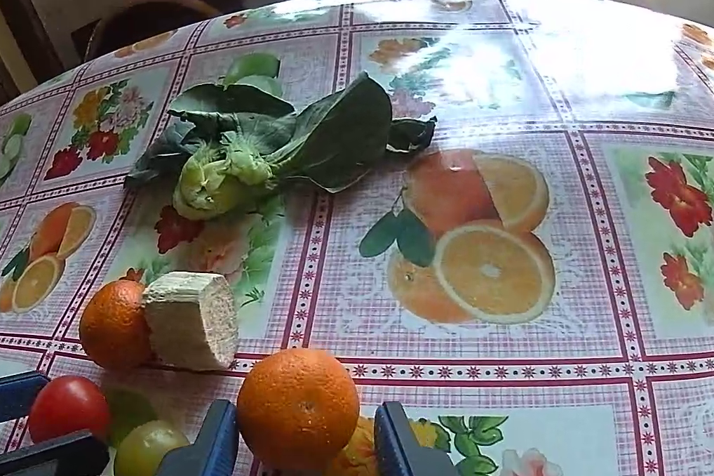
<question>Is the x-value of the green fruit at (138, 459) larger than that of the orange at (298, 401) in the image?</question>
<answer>No.</answer>
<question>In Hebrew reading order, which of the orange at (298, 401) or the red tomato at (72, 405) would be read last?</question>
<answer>The red tomato.</answer>
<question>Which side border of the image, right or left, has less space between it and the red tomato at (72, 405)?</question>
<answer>Left.</answer>
